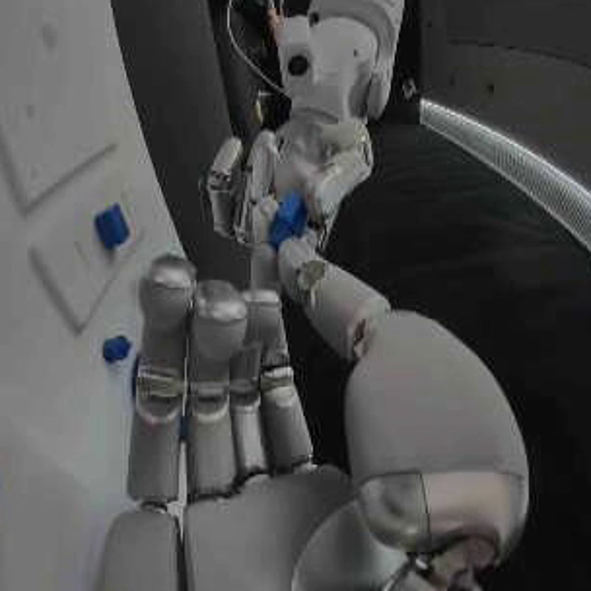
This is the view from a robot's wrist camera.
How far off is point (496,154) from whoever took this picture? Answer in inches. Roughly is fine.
54 inches
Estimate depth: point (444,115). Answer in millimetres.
1793 millimetres
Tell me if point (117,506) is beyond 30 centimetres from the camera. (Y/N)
N
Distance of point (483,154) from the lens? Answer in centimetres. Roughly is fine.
149 centimetres
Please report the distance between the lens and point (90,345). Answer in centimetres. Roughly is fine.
14 centimetres
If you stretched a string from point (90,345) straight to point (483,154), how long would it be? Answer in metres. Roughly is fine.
2.16 metres
